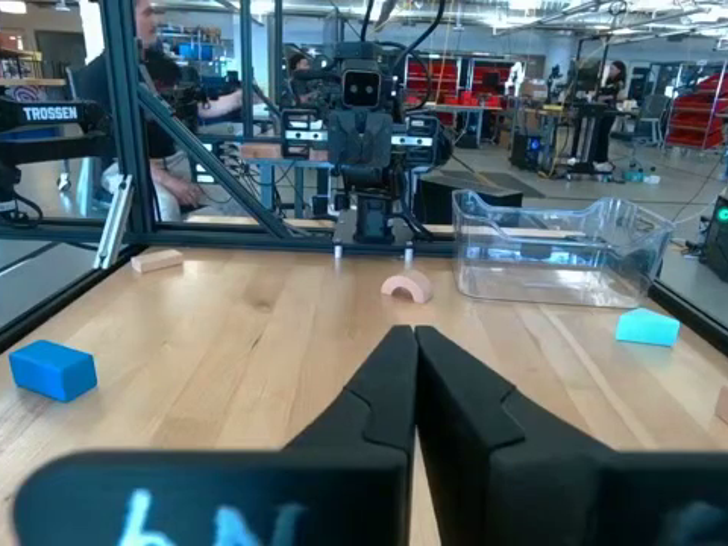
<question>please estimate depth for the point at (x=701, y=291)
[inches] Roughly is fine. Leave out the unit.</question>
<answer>119</answer>
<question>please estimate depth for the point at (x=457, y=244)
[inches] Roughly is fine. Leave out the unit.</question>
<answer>25</answer>
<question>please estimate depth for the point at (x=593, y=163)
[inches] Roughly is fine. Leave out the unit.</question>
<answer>172</answer>
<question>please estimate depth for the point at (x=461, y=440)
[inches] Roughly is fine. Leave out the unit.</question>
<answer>3</answer>
